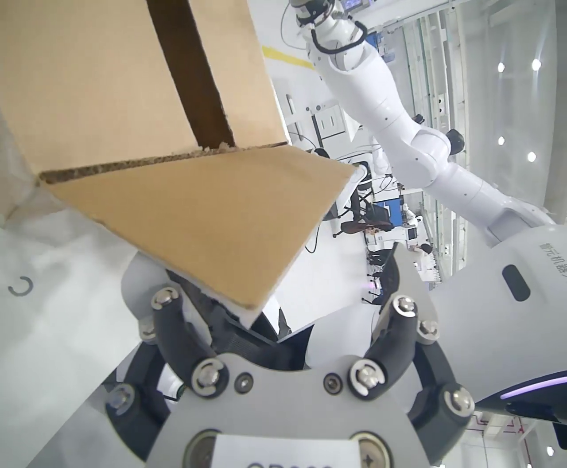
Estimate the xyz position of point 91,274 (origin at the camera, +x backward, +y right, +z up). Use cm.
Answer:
(-22.9, -22.5, -4.6)

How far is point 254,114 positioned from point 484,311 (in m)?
0.45

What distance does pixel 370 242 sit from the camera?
5.55 metres

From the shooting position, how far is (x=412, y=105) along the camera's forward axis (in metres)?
6.85

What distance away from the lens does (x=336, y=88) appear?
1.269 ft

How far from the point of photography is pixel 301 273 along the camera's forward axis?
2248mm

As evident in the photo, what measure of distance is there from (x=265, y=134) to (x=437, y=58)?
28.967ft

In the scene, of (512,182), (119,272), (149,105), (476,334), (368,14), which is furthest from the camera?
(512,182)

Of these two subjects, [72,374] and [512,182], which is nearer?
[72,374]

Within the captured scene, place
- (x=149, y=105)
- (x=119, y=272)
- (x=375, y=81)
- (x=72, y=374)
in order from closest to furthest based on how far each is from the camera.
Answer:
(x=149, y=105)
(x=72, y=374)
(x=119, y=272)
(x=375, y=81)

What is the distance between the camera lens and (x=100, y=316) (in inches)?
9.05

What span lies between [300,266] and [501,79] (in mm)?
8641

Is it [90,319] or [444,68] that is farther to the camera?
[444,68]

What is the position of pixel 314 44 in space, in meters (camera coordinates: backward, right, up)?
(-0.339, 0.042, 0.316)

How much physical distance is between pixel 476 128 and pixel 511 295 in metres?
9.17

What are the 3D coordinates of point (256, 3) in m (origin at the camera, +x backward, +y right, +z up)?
(-1.958, -0.332, 2.296)

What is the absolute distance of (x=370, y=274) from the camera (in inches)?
211.53

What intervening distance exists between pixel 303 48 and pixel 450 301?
398.0cm

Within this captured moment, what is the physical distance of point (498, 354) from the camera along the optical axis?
28.7 cm

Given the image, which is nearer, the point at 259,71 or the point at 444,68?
the point at 259,71

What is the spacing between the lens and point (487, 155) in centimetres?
670.9

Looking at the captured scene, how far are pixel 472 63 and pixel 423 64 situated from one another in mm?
1393

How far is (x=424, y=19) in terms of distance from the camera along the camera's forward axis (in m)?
5.46
